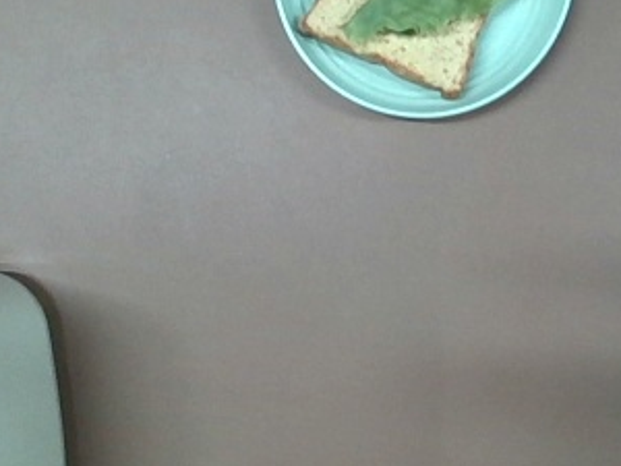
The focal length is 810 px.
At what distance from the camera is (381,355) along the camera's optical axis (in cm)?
56.9

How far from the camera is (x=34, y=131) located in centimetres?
59.2

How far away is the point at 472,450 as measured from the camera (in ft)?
1.852

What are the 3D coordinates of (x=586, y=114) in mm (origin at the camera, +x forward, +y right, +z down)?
(540, 190, -81)

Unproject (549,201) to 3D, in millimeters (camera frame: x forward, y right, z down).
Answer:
(547, 166, -22)

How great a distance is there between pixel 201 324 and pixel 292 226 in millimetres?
97

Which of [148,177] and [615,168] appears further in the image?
[148,177]

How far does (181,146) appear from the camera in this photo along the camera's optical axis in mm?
579

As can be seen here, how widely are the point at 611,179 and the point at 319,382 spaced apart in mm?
250

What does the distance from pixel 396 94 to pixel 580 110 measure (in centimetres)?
12.8

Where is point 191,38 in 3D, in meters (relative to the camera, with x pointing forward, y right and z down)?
(0.573, -0.082, -0.136)

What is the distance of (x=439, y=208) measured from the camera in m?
0.558

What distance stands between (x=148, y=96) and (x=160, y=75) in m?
0.017

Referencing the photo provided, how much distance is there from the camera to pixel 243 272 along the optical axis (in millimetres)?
579

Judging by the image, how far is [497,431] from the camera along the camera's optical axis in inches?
22.10

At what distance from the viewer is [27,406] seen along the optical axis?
54.1 centimetres

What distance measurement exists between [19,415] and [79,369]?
7.3cm

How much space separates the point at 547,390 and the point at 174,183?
11.92 inches

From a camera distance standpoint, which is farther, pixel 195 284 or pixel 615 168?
pixel 195 284

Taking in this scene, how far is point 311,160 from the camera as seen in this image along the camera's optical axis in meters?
0.567

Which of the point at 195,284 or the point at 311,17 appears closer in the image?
the point at 311,17
